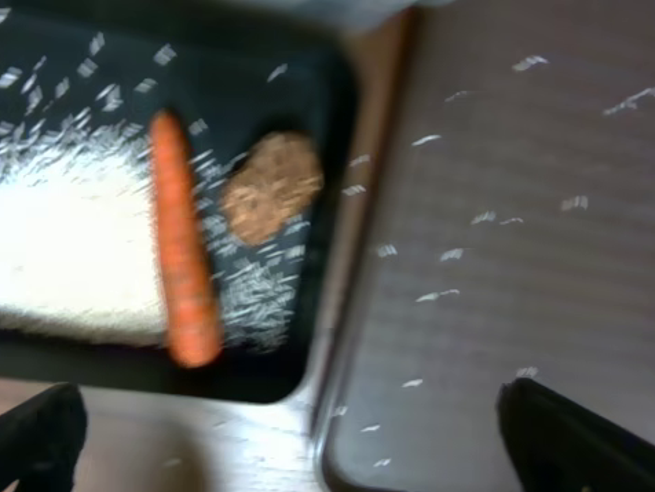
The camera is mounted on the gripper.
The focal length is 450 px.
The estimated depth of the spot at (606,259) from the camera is 0.299 m.
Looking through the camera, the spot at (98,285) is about 0.242 m away.
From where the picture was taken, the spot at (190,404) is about 0.270 m away.
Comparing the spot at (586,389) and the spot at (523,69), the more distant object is the spot at (586,389).
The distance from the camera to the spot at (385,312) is 0.278 m.
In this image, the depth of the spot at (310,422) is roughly 0.284 m.
